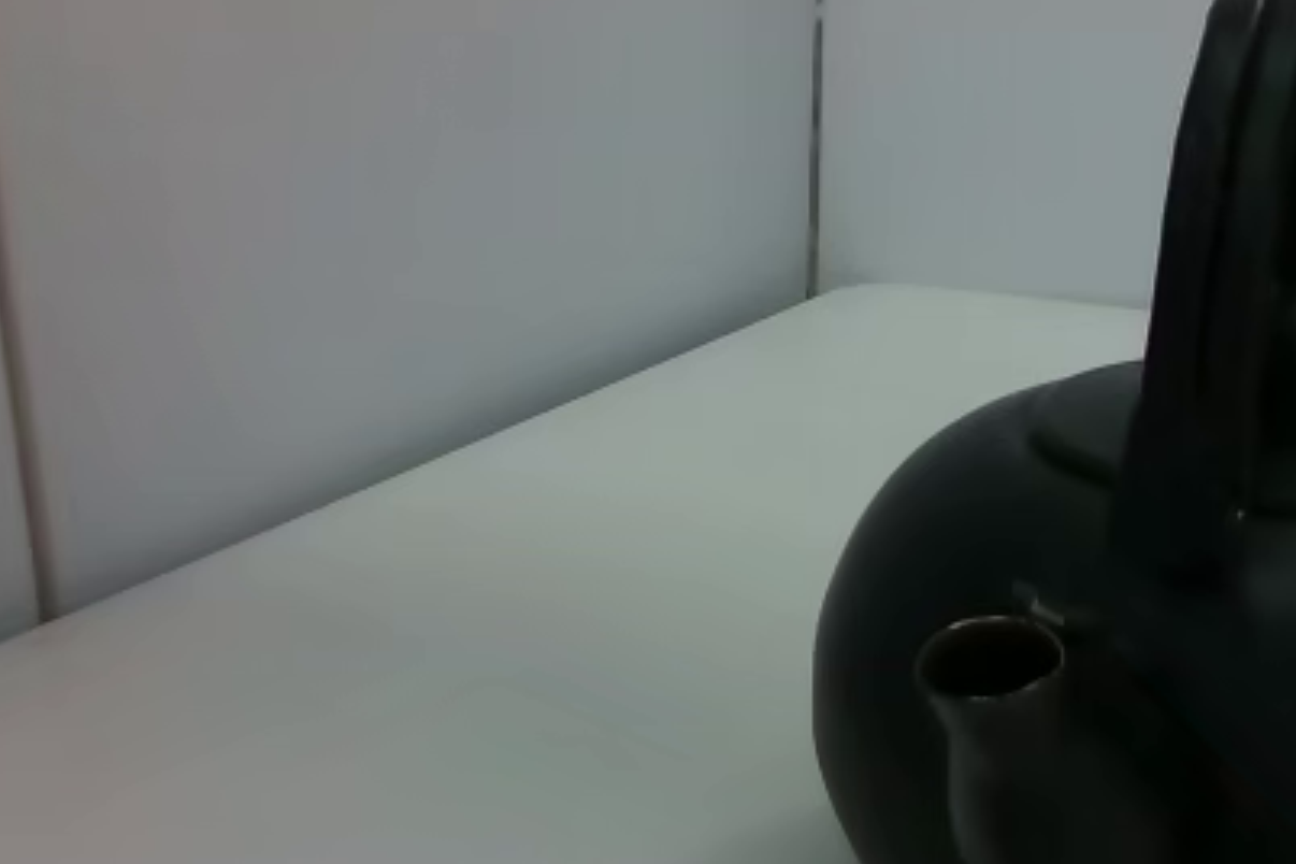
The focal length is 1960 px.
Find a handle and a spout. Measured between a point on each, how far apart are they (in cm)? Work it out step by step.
Handle: pixel (1271, 227), depth ≈ 24.8 cm
Spout: pixel (1059, 833), depth ≈ 23.5 cm
Difference in the image plane ≈ 8.0 cm
Depth difference = 24.8 - 23.5 = 1.3 cm
Total distance = sqrt(difference in the image plane^2 + depth difference^2) = sqrt(8.0^2 + 1.3^2) = 8.1 cm
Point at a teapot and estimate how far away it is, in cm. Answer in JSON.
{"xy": [1271, 688], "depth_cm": 24.9}
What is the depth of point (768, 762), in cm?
38.7
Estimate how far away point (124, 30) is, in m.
0.450
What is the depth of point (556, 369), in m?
0.631
